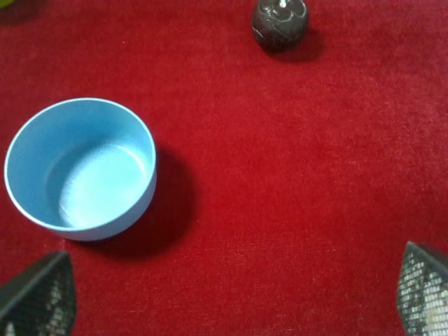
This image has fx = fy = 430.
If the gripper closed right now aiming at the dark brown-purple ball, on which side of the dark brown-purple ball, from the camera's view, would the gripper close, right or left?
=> left
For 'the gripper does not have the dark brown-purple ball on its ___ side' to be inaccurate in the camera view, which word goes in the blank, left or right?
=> right
